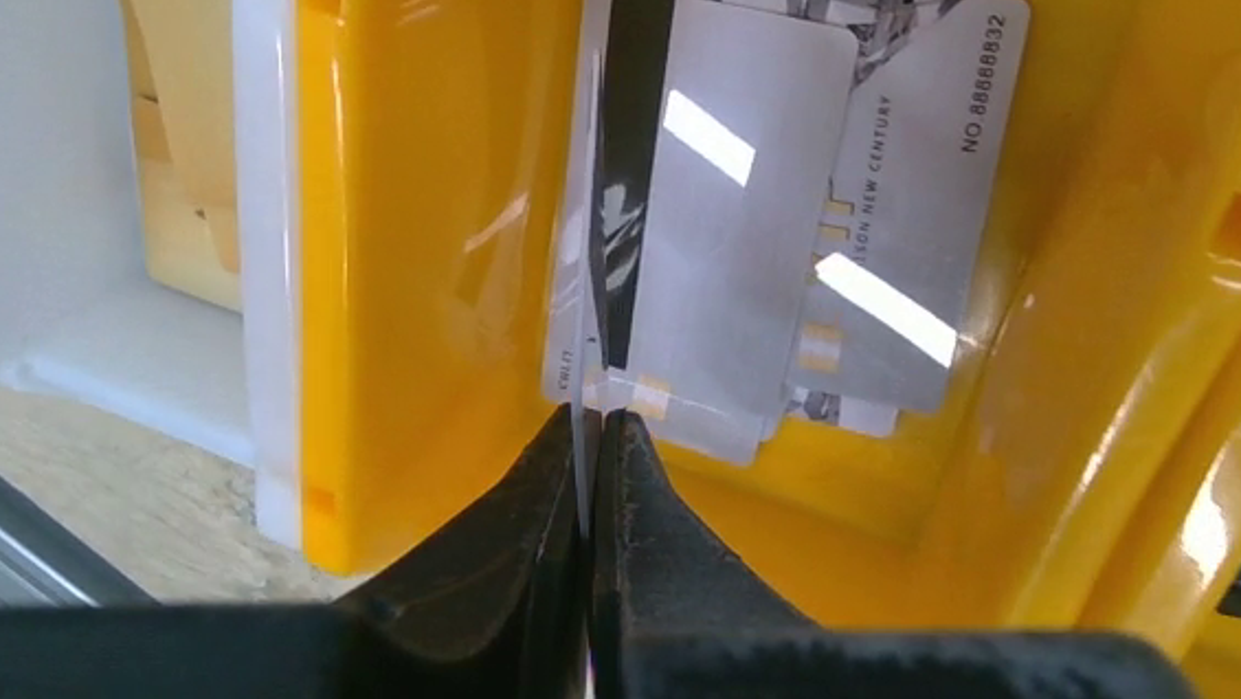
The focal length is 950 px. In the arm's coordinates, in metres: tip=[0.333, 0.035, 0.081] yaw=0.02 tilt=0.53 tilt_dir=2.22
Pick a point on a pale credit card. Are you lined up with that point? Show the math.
Pale credit card: pixel (936, 34)
Spot straight below the gripper: (711, 268)
Error right in the image ≈ 0.041 m
Error up in the image ≈ 0.052 m
Image right, in the arm's axes = (cos(yaw), sin(yaw)) = (cos(0.02), sin(0.02)) = (1.000, 0.020)
Image up, in the arm's axes = (-sin(yaw), cos(yaw)) = (-0.020, 1.000)
Move = error right · image right + error up · image up = 0.041 · (1.000, 0.020) + 0.052 · (-0.020, 1.000) = (0.040, 0.053) m
Target = tip + move = (0.333, 0.035) + (0.040, 0.053) = (0.373, 0.088) m
Distance to move = √(0.040² + 0.053²) = 0.066 m
Lined up (within 0.02 m)? 0.066 ≥ 0.02, so no
